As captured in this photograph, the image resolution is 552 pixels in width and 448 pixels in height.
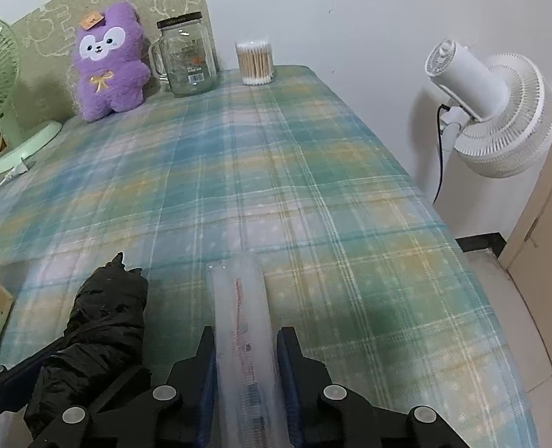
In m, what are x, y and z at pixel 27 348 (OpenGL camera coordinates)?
(-0.165, -0.078, -0.134)

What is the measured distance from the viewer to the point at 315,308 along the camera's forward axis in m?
0.15

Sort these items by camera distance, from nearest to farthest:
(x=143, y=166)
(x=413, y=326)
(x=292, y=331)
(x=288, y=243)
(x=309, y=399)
(x=309, y=399) < (x=292, y=331) < (x=413, y=326) < (x=288, y=243) < (x=143, y=166)

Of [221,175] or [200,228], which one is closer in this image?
[200,228]

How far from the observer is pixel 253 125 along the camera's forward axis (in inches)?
12.70

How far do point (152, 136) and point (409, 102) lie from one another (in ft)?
1.90

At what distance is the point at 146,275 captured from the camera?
0.574 ft

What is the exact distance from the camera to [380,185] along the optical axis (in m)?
0.23

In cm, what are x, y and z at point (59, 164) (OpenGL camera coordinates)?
(-29.8, 9.5, -33.3)

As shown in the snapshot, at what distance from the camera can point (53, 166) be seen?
1.085 ft

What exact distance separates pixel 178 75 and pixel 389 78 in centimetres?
44.5

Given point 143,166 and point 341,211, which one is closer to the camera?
point 341,211

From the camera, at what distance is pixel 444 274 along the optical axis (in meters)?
0.16

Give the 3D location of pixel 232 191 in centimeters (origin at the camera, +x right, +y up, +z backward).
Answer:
(-3.3, 2.6, -23.1)

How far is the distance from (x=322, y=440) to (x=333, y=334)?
81 millimetres

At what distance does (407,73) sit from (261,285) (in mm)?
660

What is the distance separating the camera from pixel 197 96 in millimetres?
435

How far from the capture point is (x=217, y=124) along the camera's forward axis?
0.33 metres

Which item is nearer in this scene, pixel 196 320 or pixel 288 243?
pixel 196 320

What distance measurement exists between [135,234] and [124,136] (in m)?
0.22

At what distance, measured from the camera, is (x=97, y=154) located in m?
0.33

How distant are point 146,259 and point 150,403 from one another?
0.14m

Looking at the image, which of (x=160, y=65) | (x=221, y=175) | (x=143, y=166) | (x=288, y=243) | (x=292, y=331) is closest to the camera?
(x=292, y=331)
